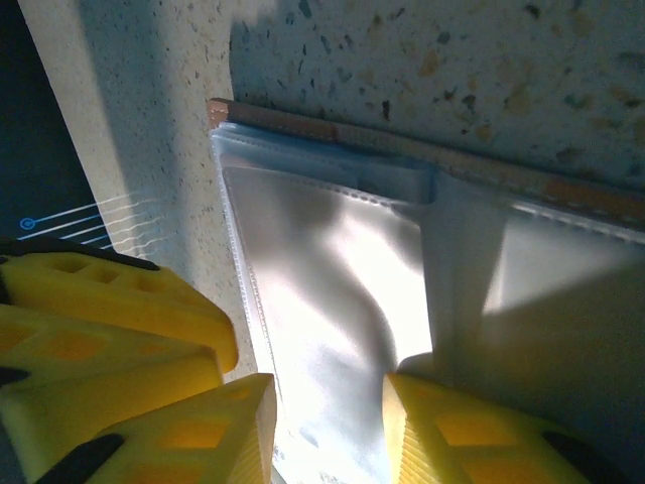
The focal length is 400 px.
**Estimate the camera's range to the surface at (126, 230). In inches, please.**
Roughly 16 inches.

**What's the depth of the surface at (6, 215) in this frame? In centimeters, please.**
Roughly 55 centimeters.

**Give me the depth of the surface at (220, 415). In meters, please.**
Roughly 0.07 meters.

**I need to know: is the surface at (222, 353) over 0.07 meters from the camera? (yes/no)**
Yes.

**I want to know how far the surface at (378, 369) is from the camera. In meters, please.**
Roughly 0.09 meters.

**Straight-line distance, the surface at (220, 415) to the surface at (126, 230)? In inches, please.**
Roughly 15 inches.

